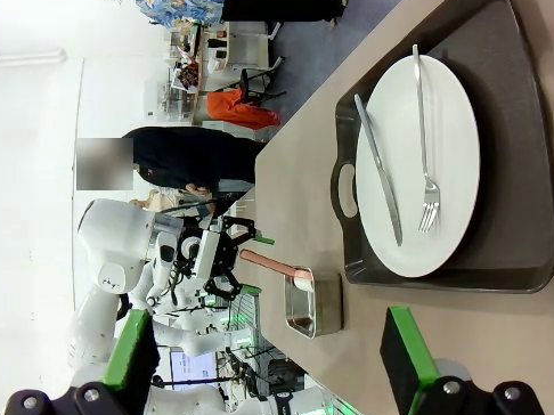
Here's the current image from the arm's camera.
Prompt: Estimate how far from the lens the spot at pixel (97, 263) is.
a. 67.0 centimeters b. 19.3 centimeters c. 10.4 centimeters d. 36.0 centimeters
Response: a.

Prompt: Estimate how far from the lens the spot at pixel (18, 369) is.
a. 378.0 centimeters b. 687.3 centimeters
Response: a.

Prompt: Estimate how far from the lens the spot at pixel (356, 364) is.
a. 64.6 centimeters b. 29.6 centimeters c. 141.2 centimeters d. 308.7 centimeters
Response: a.

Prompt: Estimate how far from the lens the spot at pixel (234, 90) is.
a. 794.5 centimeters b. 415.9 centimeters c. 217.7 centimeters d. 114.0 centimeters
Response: b.

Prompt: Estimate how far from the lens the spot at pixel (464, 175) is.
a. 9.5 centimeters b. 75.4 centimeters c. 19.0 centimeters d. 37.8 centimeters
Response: d.

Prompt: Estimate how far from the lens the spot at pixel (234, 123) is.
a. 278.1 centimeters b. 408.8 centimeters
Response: b.

